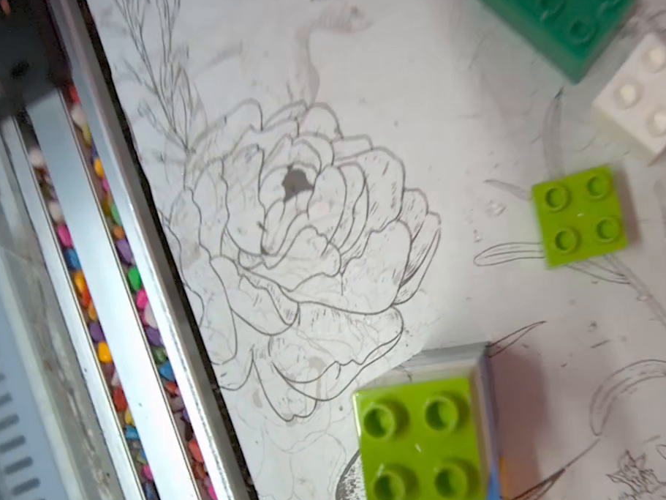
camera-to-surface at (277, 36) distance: 25.7 cm
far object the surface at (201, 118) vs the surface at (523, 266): the surface at (201, 118)
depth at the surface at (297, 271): 24.4 cm
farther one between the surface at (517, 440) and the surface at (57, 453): the surface at (57, 453)
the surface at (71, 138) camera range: 29.3 cm
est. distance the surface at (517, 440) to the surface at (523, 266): 7.2 cm
